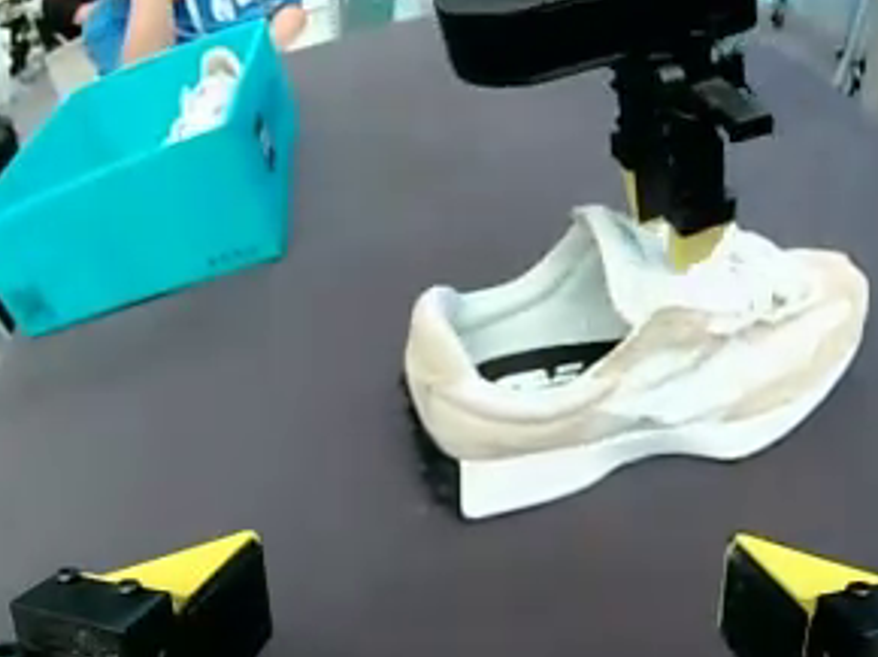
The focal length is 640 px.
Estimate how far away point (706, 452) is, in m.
0.339
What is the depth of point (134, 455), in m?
0.405
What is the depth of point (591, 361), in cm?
35.5
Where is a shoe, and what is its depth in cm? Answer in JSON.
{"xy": [628, 367], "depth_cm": 29.2}
